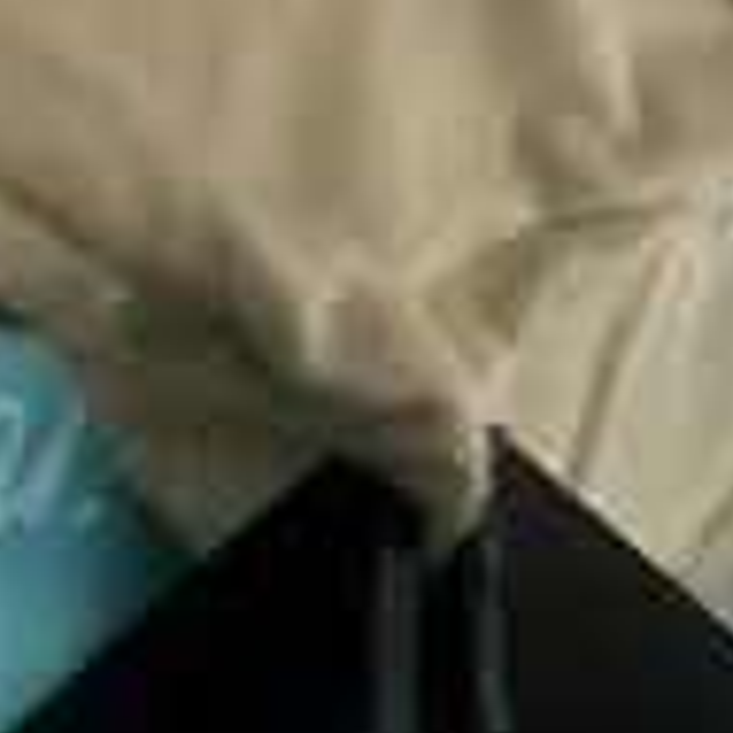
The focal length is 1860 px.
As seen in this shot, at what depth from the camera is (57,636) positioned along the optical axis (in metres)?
0.22

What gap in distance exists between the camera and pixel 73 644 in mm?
221

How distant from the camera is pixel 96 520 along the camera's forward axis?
0.22 m

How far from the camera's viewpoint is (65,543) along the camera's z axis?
0.21 meters
